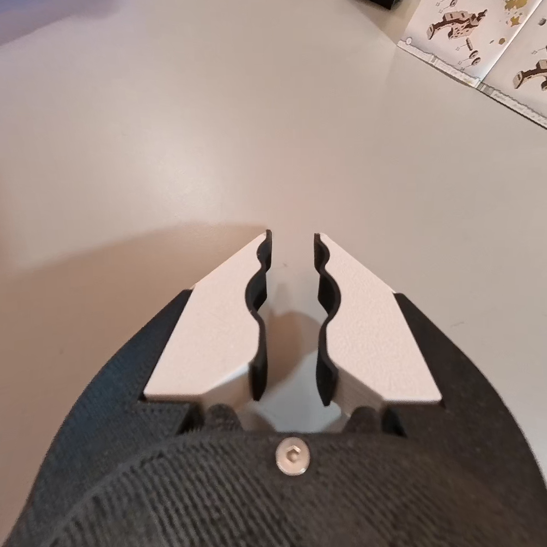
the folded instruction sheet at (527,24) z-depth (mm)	200
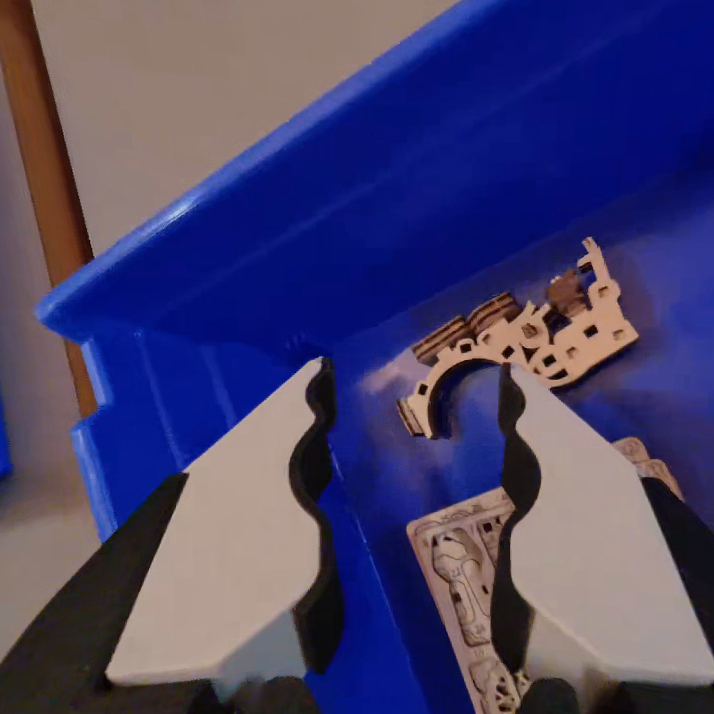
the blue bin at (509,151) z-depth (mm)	142
